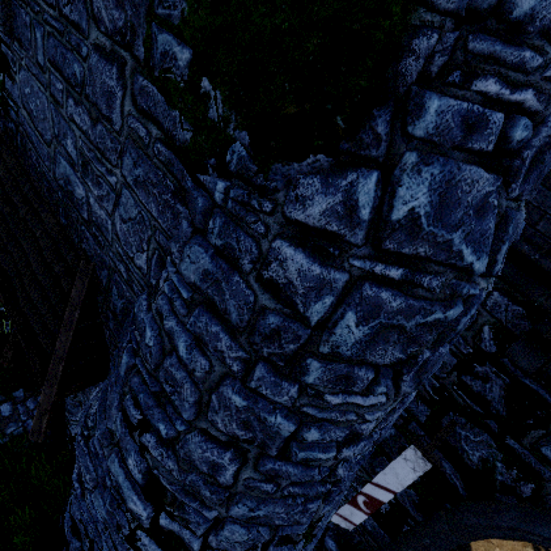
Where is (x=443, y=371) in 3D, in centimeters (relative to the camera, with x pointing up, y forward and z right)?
(-128, 603, 226)

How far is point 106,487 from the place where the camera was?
5.26 m

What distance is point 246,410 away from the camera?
3.41m

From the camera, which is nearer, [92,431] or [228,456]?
[228,456]

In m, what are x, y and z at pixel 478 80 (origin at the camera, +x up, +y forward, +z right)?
(1.00, 2.18, 1.03)

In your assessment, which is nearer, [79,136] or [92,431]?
[79,136]

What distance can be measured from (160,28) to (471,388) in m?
5.52

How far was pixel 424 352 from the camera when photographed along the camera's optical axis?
3.02 metres

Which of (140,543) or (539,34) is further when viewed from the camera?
(140,543)

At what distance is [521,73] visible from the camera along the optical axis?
7.24 feet

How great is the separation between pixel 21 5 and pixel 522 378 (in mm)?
7603

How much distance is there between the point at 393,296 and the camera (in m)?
2.55

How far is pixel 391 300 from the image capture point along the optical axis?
2.54m

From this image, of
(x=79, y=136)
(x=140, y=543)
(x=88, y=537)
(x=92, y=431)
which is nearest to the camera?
(x=79, y=136)

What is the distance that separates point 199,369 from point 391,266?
75.1 inches

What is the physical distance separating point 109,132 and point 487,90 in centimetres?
335

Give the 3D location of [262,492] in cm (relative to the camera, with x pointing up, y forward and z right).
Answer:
(-199, 400, -14)

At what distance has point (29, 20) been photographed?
4721mm

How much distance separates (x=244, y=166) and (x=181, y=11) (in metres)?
1.17

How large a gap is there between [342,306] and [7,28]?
597 centimetres

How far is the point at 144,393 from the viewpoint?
4.25 metres

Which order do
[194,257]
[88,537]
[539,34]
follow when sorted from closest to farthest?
1. [539,34]
2. [194,257]
3. [88,537]

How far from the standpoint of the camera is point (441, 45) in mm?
2103
